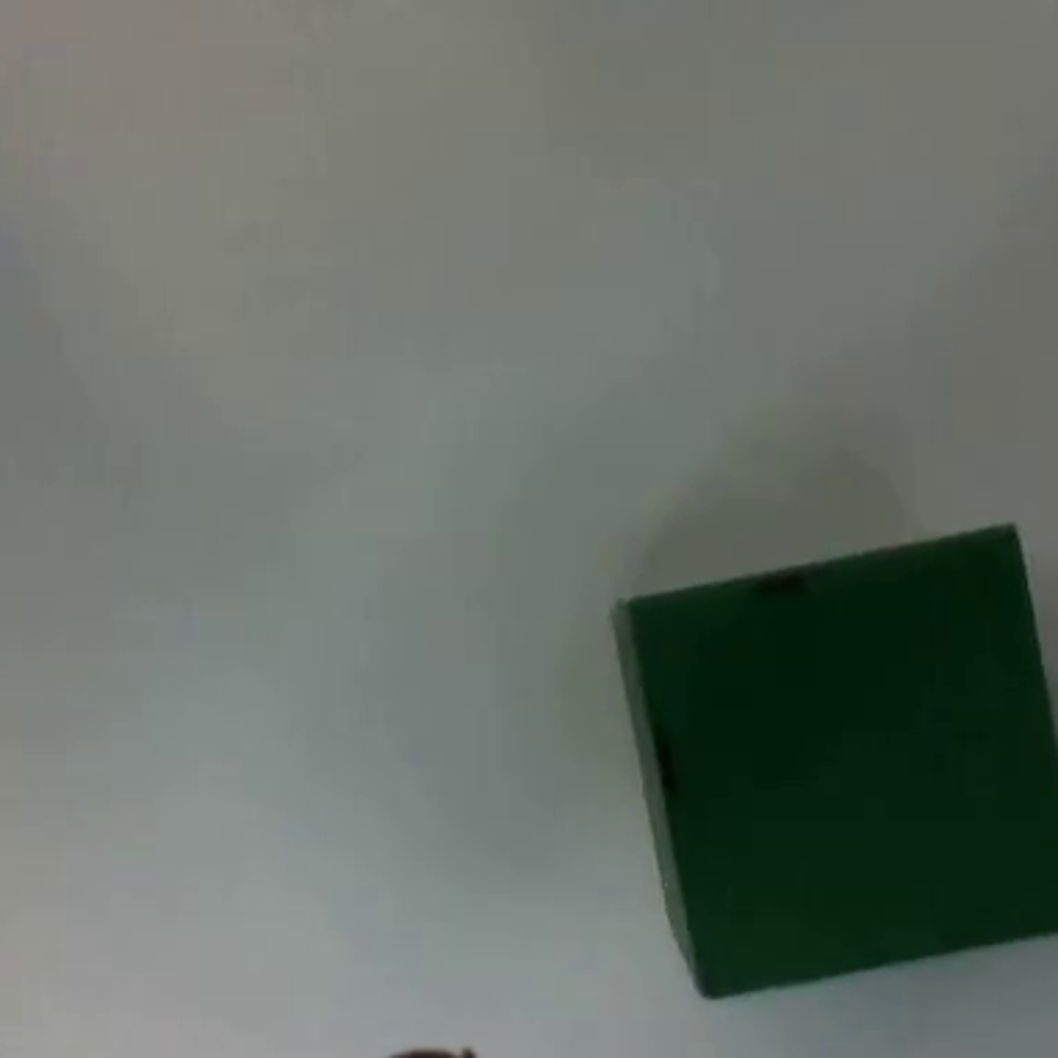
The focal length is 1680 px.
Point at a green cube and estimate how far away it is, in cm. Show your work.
Position in the image: (851, 768)
Opposite edges: (650, 801), (1053, 726)
Size in pixels = √((1053 - 650)² + (801 - 726)²) = 410 px
Actual size ≈ 5.0 cm
Depth = focal length × actual size / size in pixels = 1680 × 5.0 / 410 = 20.5 cm
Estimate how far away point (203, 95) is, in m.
0.249
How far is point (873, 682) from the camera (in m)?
0.207
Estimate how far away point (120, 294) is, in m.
0.250
